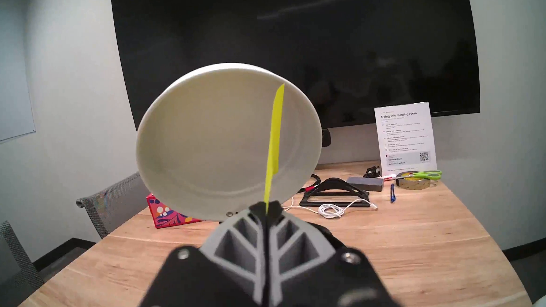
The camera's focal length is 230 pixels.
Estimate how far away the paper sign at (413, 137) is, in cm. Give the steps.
Real span ≈ 21.5 cm
Edge pixels: (378, 141), (433, 135)
Apparent span = √((433 − 378)² + (141 − 135)²) = 55 px
Distance from the camera = focal length × real span / apparent span = 230 × 21.5 / 55 = 89.9 cm
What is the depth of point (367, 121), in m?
0.924
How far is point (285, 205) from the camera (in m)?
0.782
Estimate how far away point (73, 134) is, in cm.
160.7
